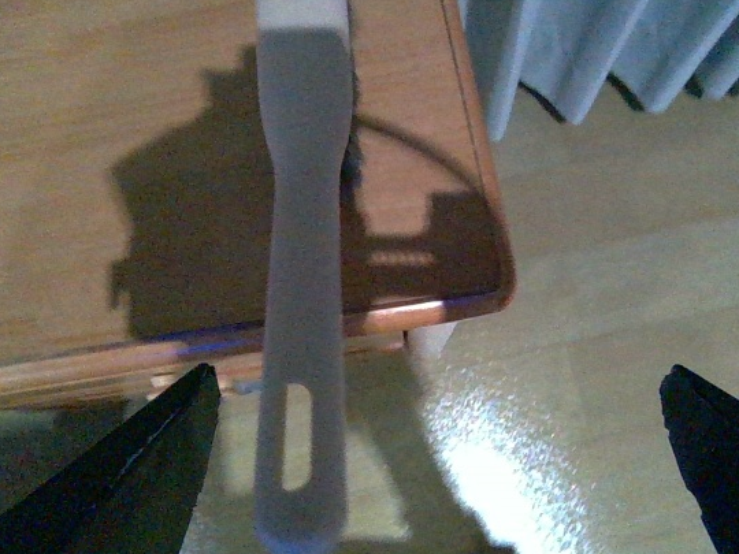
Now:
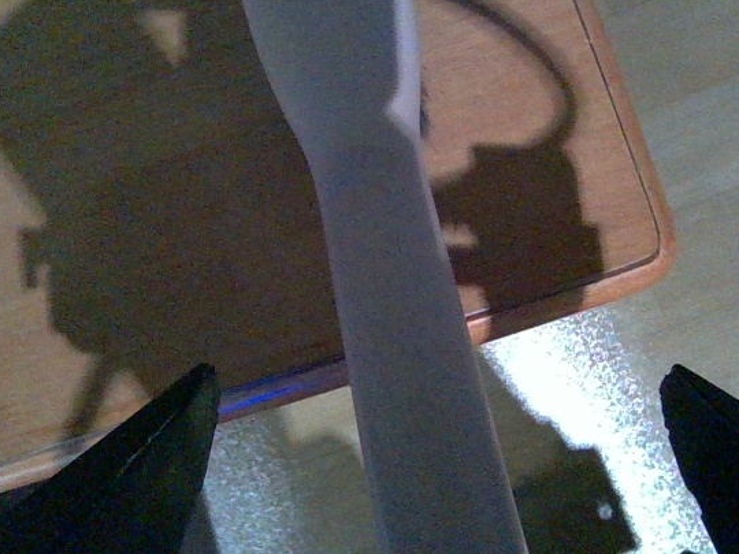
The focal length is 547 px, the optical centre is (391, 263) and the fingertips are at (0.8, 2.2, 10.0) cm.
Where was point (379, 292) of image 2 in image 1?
[290, 245]
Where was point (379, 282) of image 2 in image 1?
[291, 241]
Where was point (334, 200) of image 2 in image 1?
[282, 187]
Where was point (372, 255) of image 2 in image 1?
[295, 222]
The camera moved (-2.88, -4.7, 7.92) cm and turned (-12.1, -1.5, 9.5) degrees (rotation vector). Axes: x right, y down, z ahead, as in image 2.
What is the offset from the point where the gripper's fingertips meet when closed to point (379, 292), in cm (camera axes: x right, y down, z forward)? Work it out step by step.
Same point in image 1: (290, 245)
Lens distortion: small
With the camera's turn undone = (290, 245) rotated by (12.1, 1.5, -9.5) degrees = (291, 144)
Disparity in y = 144 - 292 = -148 px
Pixels from centre = 144 - 263 = -119 px
Depth = (focal length * move down - pixels from centre * move ahead) / disparity = (547 * (-4.7) - (-119) * 7.92) / (-148) = (-2570.9 - (-942.48)) / (-148) = -1628.42 / (-148) = 11.0 cm
Right of the camera = (x - centre x) * depth / focal length = (379 - 391) * 11.0 / 547 = -0.2 cm
Down from the camera = (y - centre y) * depth / focal length = (292 - 263) * 11.0 / 547 = 0.6 cm
From the fingertips = (right, down, depth) - fingertips = (-0.2, 0.6, 11.0) - (0.8, 2.2, 10.0) = (-1.0, -1.6, 1.0) cm
Between the fingers? no
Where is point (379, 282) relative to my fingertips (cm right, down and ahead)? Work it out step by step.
Same point in image 1: (291, 241)
Lens distortion: small
With the camera's turn undone = (291, 241) rotated by (12.1, 1.5, -9.5) degrees = (291, 140)
Disparity in y = 140 - 282 = -142 px
Pixels from centre = 140 - 263 = -123 px
Depth = (focal length * move down - pixels from centre * move ahead) / disparity = (547 * (-4.7) - (-123) * 7.92) / (-142) = (-2570.9 - (-974.16)) / (-142) = -1596.74 / (-142) = 11.2 cm
Right of the camera = (x - centre x) * depth / focal length = (379 - 391) * 11.2 / 547 = -0.2 cm
Down from the camera = (y - centre y) * depth / focal length = (282 - 263) * 11.2 / 547 = 0.4 cm
From the fingertips = (right, down, depth) - fingertips = (-0.2, 0.4, 11.2) - (0.8, 2.2, 10.0) = (-1.0, -1.8, 1.2) cm
Between the fingers? no
